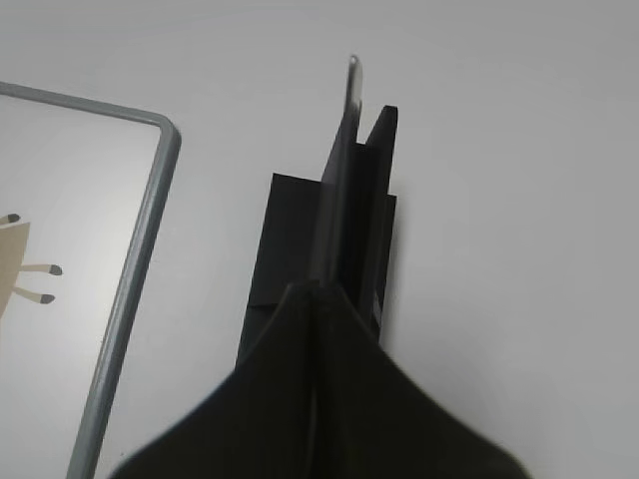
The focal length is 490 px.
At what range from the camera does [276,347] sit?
0.09m

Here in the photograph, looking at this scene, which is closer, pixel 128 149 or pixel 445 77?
pixel 128 149

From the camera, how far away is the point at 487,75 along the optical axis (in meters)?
0.32

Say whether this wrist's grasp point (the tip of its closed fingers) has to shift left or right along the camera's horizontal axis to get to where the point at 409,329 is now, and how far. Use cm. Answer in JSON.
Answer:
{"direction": "right", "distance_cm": 5.3}

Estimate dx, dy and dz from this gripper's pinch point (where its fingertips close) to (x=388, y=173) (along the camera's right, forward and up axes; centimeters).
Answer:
(2.6, 5.9, 4.3)

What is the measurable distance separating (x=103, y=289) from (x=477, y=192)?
0.23 meters

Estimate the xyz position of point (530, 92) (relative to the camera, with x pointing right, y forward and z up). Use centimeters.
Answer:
(13.8, 32.5, 8.5)

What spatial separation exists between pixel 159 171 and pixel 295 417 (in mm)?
237

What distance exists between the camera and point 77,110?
0.929ft

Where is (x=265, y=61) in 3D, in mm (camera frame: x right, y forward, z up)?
(-35, 308, 100)

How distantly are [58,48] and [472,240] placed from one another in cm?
27.4

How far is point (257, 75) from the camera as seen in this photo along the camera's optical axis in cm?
30.6

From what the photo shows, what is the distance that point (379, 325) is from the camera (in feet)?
0.91

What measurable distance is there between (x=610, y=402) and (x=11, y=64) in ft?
1.32

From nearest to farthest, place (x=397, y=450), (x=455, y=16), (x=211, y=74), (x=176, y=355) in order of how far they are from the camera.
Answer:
(x=397, y=450) < (x=176, y=355) < (x=211, y=74) < (x=455, y=16)

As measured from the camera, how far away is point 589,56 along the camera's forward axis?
0.34m

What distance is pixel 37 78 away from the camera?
0.29 meters

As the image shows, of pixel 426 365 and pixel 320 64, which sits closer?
pixel 426 365

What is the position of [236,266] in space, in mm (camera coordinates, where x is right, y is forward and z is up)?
(-49, 281, -27)

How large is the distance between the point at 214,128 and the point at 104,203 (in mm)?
76

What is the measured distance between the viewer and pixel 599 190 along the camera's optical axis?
12.43 inches

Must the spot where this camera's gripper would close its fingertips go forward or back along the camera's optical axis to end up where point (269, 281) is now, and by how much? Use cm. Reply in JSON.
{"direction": "forward", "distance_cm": 15.4}

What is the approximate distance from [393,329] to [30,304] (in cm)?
19.7

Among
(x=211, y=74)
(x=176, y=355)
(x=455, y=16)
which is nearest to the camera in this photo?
(x=176, y=355)

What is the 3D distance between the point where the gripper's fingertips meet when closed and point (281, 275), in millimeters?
156

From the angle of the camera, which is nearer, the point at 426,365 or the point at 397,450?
the point at 397,450

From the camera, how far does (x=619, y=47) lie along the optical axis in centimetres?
33.9
